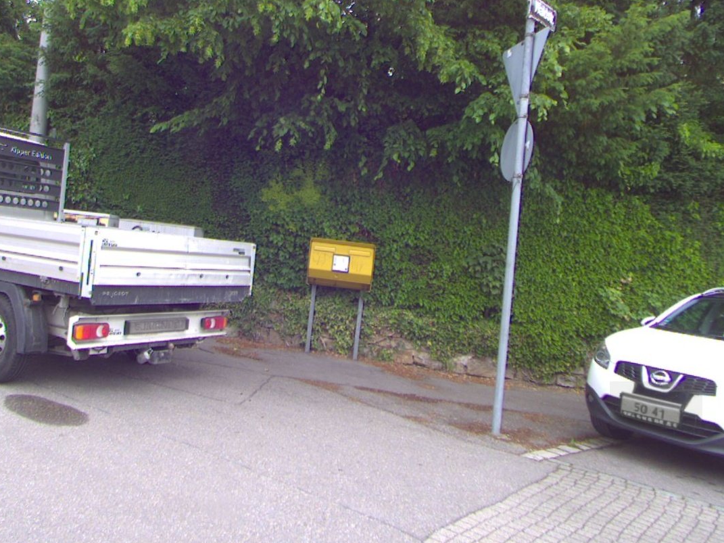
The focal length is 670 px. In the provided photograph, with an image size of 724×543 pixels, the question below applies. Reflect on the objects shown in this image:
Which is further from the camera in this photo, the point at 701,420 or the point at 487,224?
the point at 487,224

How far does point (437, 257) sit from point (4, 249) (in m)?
5.61

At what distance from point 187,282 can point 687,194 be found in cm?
725

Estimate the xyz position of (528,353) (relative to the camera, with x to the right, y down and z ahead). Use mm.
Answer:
(2198, 1044, 9386)

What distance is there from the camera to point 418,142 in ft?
26.8

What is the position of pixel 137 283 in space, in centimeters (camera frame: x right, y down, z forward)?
(-173, 10, 498)

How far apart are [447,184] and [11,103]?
6.66m

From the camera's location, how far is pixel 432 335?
9.24m

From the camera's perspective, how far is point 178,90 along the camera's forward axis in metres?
8.77

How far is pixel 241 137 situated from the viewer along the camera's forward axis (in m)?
8.79

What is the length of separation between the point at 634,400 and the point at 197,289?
3943 mm

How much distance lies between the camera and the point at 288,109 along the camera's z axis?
8.11 metres

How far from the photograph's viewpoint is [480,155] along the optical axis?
8611mm

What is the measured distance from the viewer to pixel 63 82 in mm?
9189

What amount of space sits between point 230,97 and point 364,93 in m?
1.64

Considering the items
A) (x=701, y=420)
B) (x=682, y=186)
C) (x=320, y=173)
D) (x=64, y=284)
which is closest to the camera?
(x=64, y=284)

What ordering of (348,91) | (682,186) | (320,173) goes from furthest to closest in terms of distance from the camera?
(682,186) > (320,173) > (348,91)

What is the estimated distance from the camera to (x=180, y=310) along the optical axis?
6.27 m

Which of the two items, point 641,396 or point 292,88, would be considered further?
point 292,88

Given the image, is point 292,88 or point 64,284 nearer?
point 64,284

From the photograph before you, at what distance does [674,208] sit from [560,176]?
1733 mm

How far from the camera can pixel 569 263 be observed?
9.32 metres

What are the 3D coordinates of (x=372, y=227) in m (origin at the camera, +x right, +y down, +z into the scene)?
(0.12, -0.57, 8.99)
